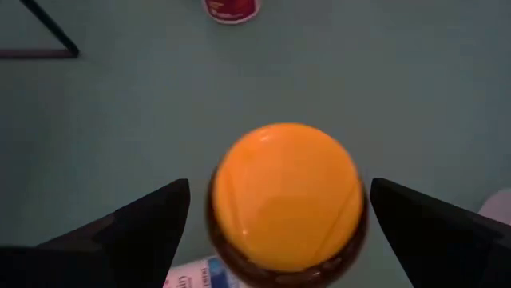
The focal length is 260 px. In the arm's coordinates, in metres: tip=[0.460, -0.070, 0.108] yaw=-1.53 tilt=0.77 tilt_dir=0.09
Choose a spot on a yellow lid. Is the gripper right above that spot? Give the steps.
Yellow lid: pixel (284, 192)
Where the gripper would land: (281, 191)
Offset right in the image ≈ 0.001 m
Offset up in the image ≈ -0.008 m
Image right, in the arm's axes = (cos(yaw), sin(yaw)) = (cos(-1.53), sin(-1.53)) = (0.041, -0.999)
Image up, in the arm's axes = (-sin(yaw), cos(yaw)) = (0.999, 0.041)
Move = offset right · image right + offset up · image up = 0.001 · (0.041, -0.999) + (-0.008) · (0.999, 0.041) = (-0.008, -0.001) m
New position = tip + move = (0.460, -0.070) + (-0.008, -0.001) = (0.452, -0.071) m
Length of the move = √((-0.008)² + (-0.001)²) = 0.008 m
Lined up (within 0.02 m)? 0.008 < 0.02, so yes
